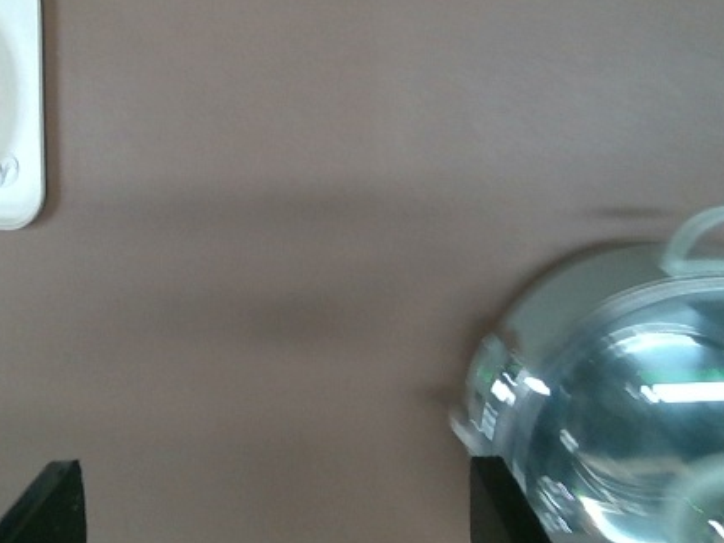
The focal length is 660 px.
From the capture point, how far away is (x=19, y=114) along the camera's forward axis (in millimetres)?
528

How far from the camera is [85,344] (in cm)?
56.0

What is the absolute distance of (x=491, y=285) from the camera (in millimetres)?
504

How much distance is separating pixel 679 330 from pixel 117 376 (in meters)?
0.442

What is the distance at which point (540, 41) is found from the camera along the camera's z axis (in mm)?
468

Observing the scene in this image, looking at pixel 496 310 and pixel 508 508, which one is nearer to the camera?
pixel 508 508

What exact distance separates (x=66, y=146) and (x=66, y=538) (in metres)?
0.464

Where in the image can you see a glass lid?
(689, 415)

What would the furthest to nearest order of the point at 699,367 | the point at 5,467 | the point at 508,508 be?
the point at 5,467 → the point at 699,367 → the point at 508,508

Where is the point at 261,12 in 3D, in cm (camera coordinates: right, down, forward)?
(-7.8, -20.0, 49.1)

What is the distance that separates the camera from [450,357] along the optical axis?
20.41 inches

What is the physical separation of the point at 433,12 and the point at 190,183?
23.1 centimetres

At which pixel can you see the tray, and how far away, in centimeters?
(2,186), 54.0 centimeters

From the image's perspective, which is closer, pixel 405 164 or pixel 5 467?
pixel 405 164

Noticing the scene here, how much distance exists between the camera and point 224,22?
1.627ft

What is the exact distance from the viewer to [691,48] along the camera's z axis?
1.496 ft

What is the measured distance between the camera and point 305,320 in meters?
0.529

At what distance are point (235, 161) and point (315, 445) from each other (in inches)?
9.50

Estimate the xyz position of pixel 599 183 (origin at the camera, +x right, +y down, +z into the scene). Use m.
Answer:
(0.171, -0.064, 0.480)
